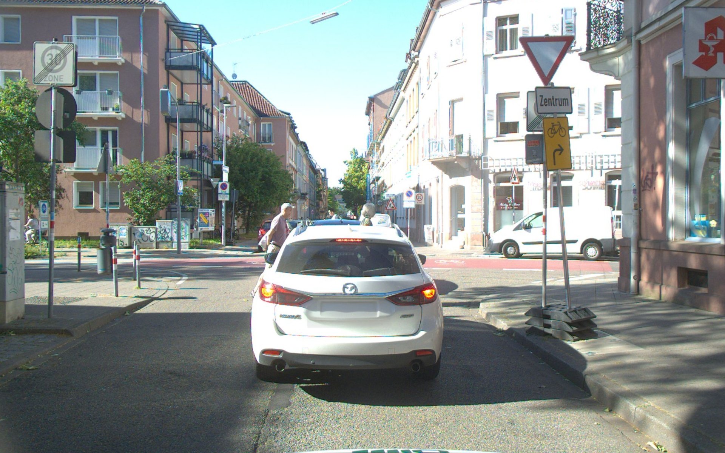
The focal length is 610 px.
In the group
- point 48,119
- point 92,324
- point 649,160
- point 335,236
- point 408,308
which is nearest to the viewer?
point 408,308

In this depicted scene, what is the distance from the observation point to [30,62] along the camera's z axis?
8549 millimetres

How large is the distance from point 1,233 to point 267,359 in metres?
5.36

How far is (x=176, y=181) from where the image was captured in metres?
31.2

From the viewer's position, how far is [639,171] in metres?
10.5

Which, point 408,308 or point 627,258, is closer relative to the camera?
point 408,308

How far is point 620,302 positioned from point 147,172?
26.2 m

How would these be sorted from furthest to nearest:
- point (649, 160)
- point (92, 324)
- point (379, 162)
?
point (379, 162) → point (649, 160) → point (92, 324)

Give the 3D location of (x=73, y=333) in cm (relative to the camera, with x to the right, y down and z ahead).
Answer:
(-429, 154, 888)

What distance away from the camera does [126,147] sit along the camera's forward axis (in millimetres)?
32578

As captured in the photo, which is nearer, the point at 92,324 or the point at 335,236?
the point at 335,236

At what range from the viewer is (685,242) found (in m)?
9.21

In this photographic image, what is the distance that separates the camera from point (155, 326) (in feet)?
29.4

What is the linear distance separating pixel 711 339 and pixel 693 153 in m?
3.79

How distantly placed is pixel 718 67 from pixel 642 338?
10.7ft

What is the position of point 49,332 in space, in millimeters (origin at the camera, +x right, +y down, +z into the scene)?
(-4228, 1387, 8074)

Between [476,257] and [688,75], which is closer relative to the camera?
[688,75]

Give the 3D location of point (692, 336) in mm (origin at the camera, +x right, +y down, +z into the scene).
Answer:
(3697, 1237, 6949)

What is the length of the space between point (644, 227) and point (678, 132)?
1714 mm

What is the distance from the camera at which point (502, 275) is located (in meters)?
16.4

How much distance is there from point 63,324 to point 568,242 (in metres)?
18.6

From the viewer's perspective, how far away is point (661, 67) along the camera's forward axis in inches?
390

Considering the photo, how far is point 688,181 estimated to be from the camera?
9.49 metres
